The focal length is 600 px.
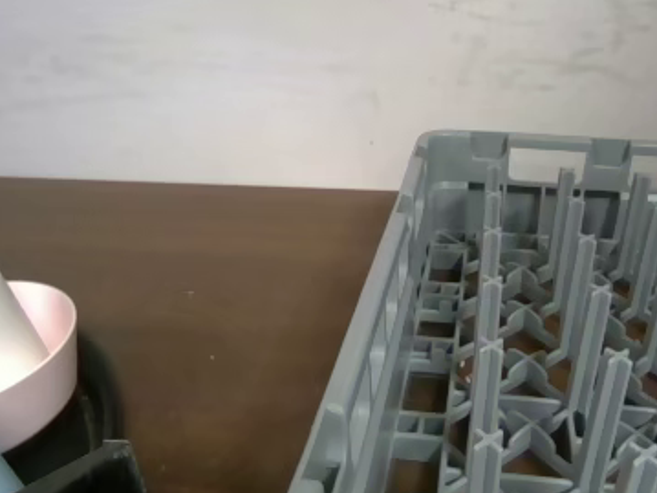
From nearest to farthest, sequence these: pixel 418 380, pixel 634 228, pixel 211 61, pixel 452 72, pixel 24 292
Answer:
pixel 418 380 < pixel 24 292 < pixel 634 228 < pixel 452 72 < pixel 211 61

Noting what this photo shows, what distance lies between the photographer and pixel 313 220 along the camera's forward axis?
0.571 m

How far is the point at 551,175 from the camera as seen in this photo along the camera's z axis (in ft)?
1.650

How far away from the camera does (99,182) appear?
0.678 meters

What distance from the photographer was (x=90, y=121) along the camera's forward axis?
65.4 centimetres

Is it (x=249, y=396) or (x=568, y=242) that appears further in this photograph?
(x=568, y=242)

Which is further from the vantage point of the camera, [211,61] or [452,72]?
[211,61]

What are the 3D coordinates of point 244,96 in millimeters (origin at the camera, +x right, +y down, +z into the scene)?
(-80, -147, 607)

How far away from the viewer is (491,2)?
520 millimetres

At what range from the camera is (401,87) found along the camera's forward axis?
0.571m

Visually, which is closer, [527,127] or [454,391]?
[454,391]

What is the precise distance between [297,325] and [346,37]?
11.28 inches

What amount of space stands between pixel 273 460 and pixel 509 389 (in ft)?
0.454

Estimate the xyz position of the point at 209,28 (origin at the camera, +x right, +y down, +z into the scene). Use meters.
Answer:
(-0.108, -0.204, 0.584)

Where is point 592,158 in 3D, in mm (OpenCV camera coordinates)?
(203, -68, 435)

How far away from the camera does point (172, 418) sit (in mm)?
356

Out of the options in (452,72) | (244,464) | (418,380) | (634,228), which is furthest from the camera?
(452,72)

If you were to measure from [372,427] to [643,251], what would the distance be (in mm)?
259

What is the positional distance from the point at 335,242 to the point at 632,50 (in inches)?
12.75

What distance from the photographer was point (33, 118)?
665 mm

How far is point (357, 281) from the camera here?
474 millimetres

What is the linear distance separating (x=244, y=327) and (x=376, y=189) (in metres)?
0.252

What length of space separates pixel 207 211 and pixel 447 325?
0.292m
